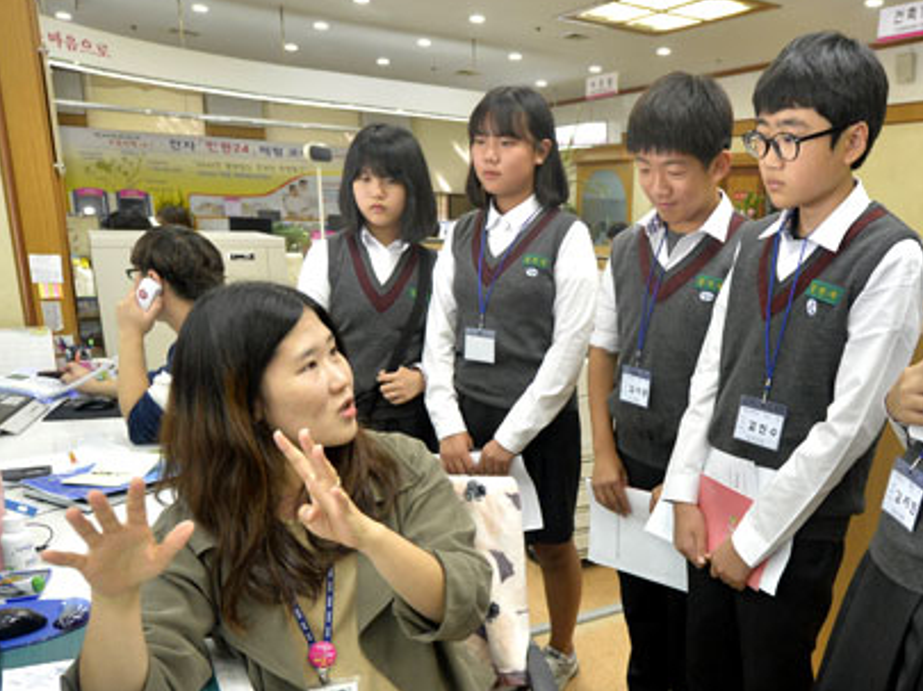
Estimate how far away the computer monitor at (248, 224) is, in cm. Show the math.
Endpoints: (228, 222), (273, 226)
True span ≈ 27.6 cm
Apparent span = √((273 - 228)² + (226 - 222)²) = 45 px
Focal length ≈ 730 px
Distance = focal length · true span / apparent span = 730 · 27.6 / 45 = 447.7 cm
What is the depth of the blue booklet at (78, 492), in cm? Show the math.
Endpoints: (24, 494), (162, 477)
True span ≈ 32.4 cm
Apparent span = √((162 - 24)² + (494 - 477)²) = 139 px
Distance = focal length · true span / apparent span = 730 · 32.4 / 139 = 170.2 cm
